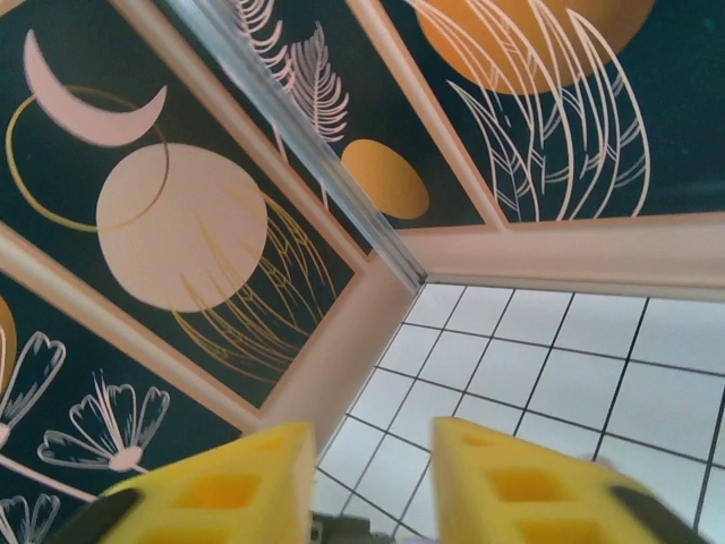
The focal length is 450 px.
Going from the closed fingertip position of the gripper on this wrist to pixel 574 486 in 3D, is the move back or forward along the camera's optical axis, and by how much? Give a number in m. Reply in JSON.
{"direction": "back", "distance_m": 0.031}

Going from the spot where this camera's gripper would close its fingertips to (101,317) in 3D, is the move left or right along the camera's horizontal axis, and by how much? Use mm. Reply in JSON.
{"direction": "left", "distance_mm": 358}

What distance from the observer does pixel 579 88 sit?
46.1 centimetres

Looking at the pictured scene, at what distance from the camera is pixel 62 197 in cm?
57.1

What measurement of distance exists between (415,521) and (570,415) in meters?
0.241

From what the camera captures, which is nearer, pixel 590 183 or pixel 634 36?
pixel 634 36

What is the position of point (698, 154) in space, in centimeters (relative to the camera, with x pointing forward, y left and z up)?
(44.7, -33.9, 12.3)

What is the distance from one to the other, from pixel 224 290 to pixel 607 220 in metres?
0.564

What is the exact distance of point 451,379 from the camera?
27.53 inches

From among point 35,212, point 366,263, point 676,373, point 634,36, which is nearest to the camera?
point 634,36

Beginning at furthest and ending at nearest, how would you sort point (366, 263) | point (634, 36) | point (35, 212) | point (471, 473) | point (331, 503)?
point (366, 263) > point (331, 503) > point (35, 212) > point (634, 36) > point (471, 473)

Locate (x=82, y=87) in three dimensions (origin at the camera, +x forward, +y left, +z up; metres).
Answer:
(0.579, 0.366, 0.247)

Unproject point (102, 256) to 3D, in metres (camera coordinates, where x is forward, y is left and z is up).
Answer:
(0.603, 0.353, 0.027)

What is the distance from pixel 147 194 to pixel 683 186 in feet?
2.215

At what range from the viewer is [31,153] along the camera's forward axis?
1.799ft

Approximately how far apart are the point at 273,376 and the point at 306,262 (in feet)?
0.685

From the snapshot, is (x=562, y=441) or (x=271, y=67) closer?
(x=562, y=441)

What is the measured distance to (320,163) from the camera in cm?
79.6

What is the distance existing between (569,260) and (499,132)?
0.239m

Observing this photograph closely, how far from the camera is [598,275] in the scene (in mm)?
653

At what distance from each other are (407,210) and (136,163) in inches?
17.38

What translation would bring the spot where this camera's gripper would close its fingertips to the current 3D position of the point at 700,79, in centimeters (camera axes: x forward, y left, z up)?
(30.2, -30.0, 21.0)

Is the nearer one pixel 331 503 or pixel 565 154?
pixel 565 154

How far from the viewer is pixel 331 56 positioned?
2.006ft

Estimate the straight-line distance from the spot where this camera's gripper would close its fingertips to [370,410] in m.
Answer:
0.693

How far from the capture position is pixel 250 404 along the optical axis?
75.0cm

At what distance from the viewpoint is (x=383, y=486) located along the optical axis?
0.642m
